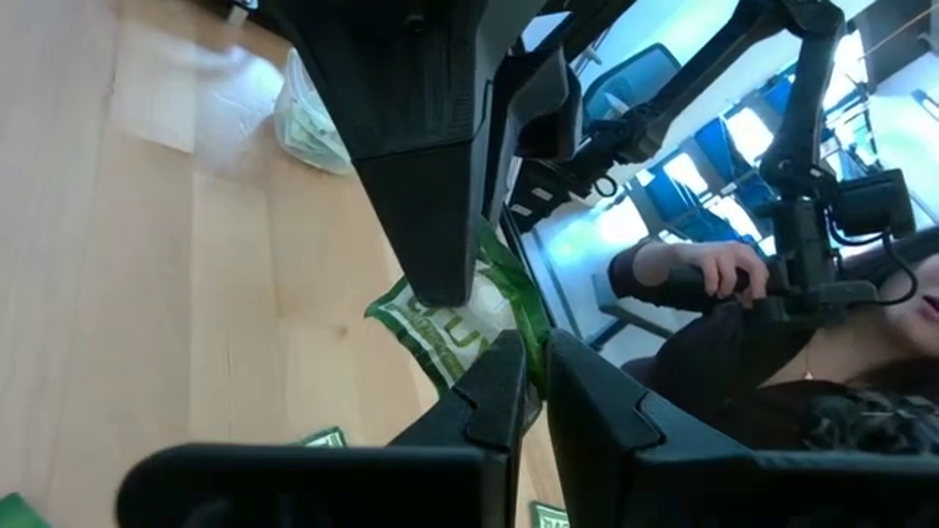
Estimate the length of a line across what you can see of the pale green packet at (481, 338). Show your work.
Physical size ≈ 3.1 cm
Edge pixels: (432, 379), (539, 292)
Size in the image = √((539 − 432)² + (379 − 292)²) = 138 px
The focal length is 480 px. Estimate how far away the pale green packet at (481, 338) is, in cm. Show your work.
Distance = focal length × physical size / size in the image = 480 × 3.1 / 138 = 10.8 cm
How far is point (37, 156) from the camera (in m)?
0.235
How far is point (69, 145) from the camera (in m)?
0.249
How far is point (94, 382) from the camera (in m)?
0.201
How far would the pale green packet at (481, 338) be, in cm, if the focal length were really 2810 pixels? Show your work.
Distance = focal length × physical size / size in the image = 2810 × 3.1 / 138 = 63.1 cm
